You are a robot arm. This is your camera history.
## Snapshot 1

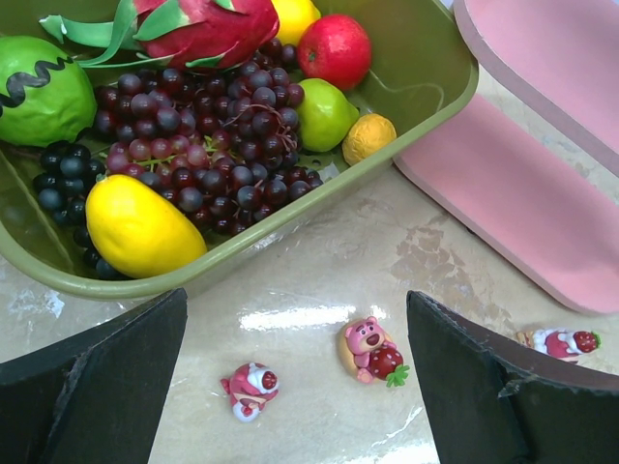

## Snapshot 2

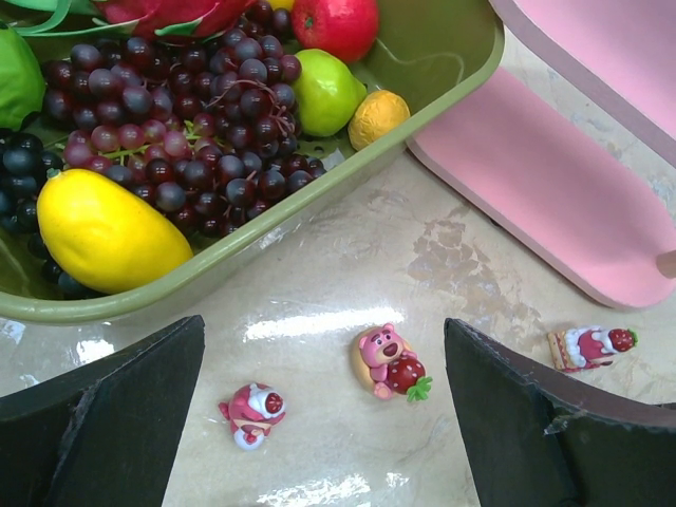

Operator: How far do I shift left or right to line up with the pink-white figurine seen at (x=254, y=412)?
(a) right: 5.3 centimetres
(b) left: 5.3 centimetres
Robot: b
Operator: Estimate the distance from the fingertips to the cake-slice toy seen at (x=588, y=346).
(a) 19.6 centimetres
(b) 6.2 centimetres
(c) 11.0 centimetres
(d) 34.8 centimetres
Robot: d
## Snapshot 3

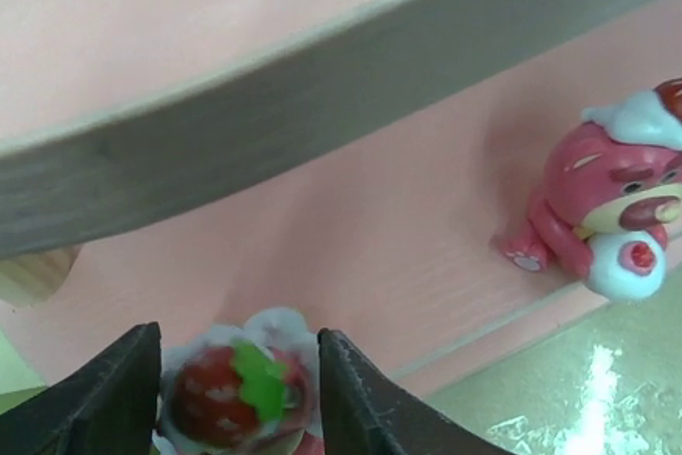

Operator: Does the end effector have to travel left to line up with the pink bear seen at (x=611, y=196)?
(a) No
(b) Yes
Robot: a
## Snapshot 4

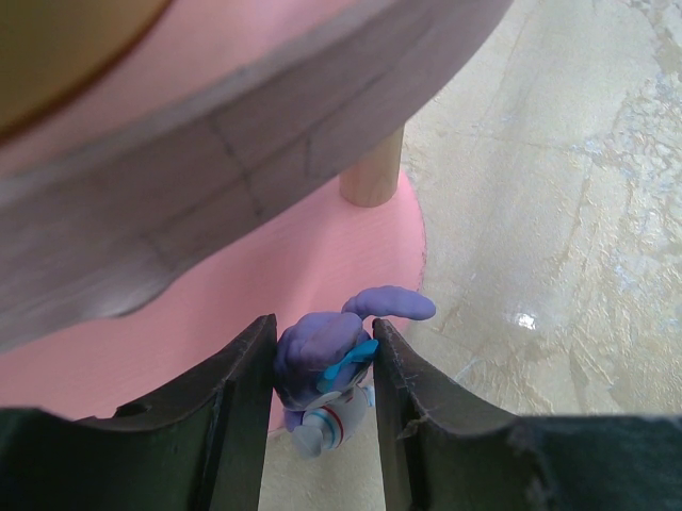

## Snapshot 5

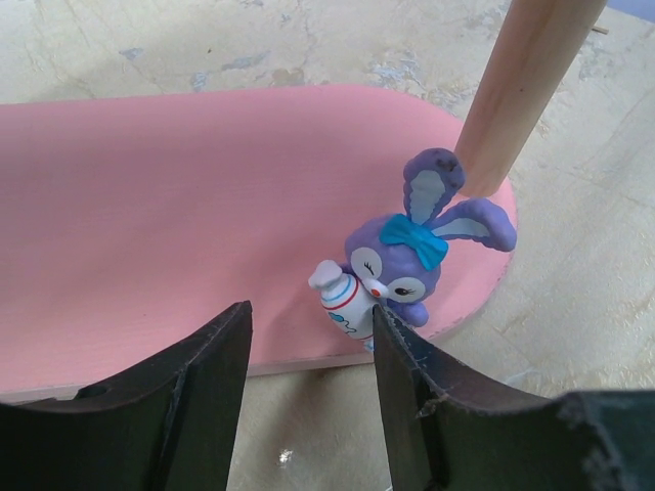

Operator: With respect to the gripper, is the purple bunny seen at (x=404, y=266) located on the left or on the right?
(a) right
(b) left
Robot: a
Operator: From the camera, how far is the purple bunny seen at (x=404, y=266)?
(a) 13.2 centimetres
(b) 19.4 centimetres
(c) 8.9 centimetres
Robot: a
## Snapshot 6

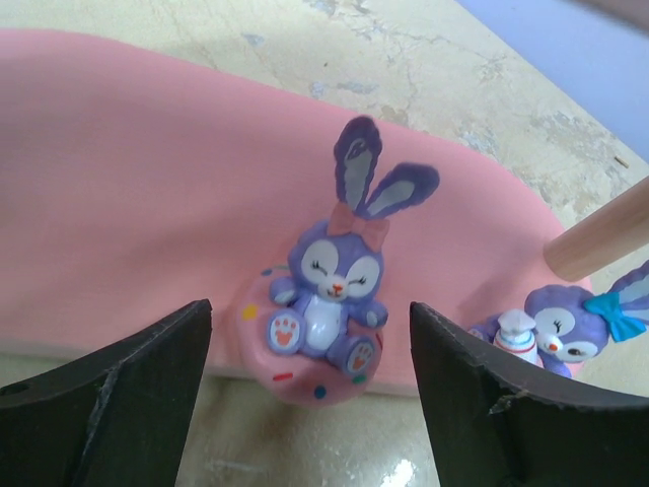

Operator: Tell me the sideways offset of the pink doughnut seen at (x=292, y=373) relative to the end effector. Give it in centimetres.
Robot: left: 0.6 centimetres
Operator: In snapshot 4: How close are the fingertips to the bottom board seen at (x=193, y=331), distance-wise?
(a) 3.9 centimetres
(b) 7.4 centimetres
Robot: b
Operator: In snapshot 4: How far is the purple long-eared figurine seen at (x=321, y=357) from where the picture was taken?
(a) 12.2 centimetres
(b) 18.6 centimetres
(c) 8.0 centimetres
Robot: a
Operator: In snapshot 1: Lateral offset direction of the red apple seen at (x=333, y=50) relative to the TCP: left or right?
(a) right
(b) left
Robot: a
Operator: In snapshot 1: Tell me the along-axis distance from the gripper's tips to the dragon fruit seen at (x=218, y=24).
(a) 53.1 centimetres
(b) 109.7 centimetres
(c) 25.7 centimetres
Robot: c
